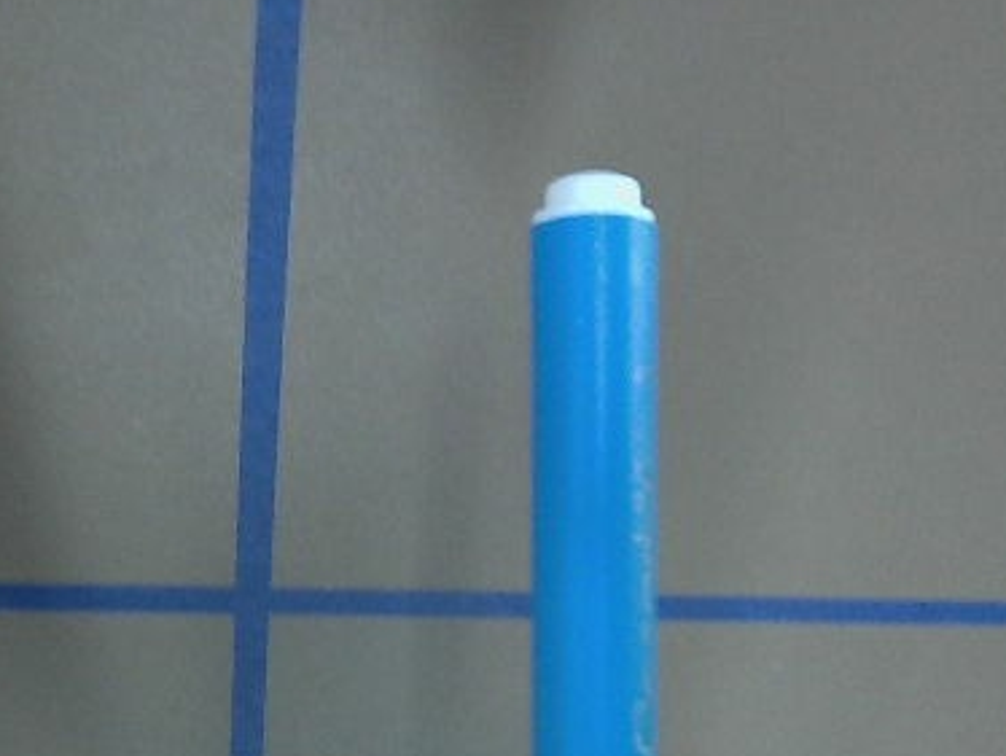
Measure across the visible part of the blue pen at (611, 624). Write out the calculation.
True size: about 1.3 cm
Edges: (533, 624), (654, 624)
Apparent size = 654 - 533 = 121 px
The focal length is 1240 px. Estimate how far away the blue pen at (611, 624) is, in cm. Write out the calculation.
Distance = focal length * true size / apparent size = 1240 * 1.3 / 121 = 13.3 cm
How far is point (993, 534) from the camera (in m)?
0.381
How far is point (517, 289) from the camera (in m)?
0.319
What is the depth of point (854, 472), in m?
0.363
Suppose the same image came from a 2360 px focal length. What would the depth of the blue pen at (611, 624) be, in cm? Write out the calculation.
Distance = focal length * true size / apparent size = 2360 * 1.3 / 121 = 25.4 cm
